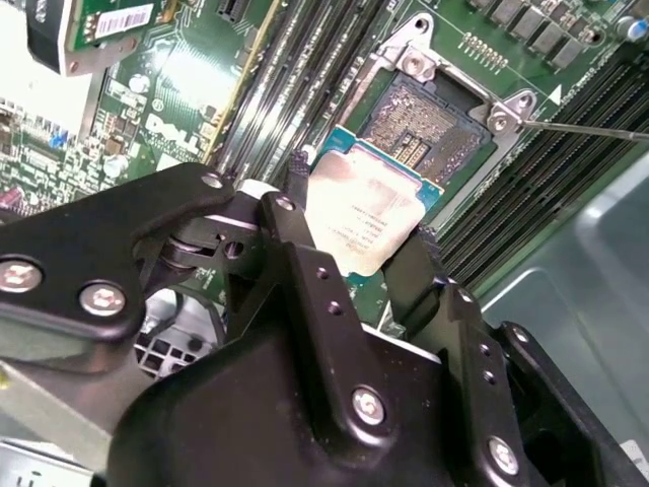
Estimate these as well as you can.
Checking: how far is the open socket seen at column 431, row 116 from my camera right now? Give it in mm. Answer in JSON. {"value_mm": 176}
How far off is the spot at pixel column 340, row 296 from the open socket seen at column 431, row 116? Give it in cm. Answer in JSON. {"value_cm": 12.3}
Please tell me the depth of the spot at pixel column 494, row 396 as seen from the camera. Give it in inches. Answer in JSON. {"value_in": 3.1}
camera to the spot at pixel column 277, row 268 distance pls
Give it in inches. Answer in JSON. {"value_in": 3.5}
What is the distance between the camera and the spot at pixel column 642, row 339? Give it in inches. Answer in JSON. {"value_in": 5.9}
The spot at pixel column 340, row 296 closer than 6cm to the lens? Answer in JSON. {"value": false}
